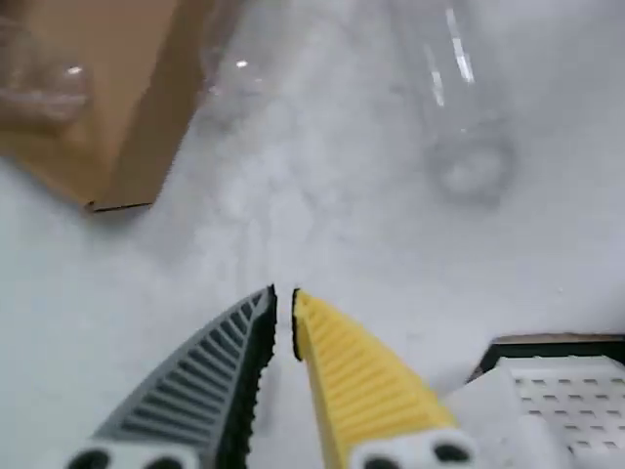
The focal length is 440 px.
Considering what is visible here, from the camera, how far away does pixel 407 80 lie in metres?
0.228

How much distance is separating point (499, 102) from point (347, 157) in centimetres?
8.0

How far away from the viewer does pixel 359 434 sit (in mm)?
85

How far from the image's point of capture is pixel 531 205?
212 mm

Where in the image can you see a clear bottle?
[459,108]

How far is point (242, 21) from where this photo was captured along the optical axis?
255 millimetres

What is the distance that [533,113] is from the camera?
0.209 metres

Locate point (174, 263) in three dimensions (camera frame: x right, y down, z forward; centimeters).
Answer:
(-9.1, 1.8, 28.5)

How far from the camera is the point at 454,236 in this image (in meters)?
0.225

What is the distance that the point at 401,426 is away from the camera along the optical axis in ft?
0.278

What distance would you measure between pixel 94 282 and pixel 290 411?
16.4cm

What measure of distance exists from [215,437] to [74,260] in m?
0.281

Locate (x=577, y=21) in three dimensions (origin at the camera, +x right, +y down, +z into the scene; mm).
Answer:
(120, -98, 200)

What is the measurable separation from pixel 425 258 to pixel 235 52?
16.1cm

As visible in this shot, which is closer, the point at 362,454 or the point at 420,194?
the point at 362,454

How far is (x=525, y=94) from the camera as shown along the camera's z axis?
21.0 cm

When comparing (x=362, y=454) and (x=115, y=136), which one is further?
(x=115, y=136)
